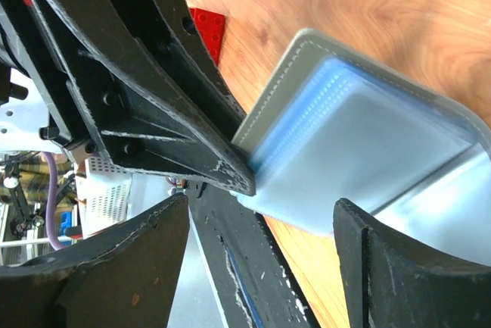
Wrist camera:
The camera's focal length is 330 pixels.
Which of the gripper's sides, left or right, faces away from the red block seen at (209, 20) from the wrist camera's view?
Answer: Right.
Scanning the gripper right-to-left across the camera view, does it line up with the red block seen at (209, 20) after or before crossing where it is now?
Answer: After.
